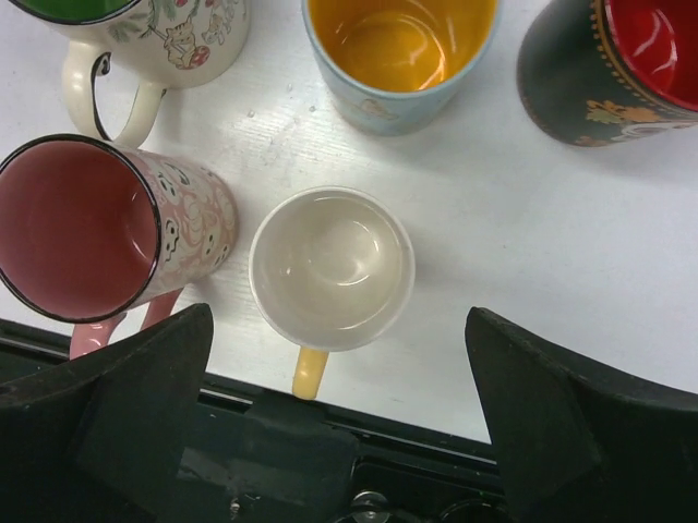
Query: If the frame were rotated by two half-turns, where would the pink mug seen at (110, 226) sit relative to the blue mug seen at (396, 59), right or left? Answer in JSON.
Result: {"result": "left"}
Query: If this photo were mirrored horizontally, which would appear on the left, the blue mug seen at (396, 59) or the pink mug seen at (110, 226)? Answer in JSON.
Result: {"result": "the blue mug"}
